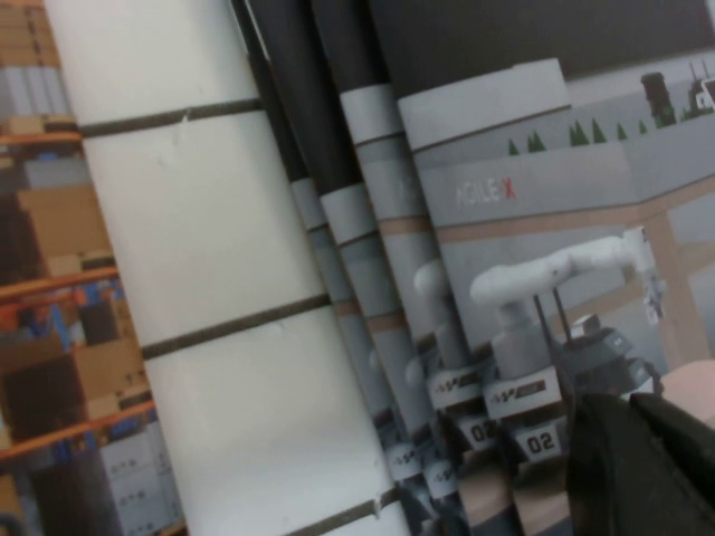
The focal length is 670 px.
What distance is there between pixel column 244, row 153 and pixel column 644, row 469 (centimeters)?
10 cm
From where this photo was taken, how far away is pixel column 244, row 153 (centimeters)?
15 cm
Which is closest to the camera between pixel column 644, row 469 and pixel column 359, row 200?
pixel column 644, row 469
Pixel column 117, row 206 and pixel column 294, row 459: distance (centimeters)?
6 cm
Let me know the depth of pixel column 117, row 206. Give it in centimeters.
14 cm
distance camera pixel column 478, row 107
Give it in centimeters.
15 cm
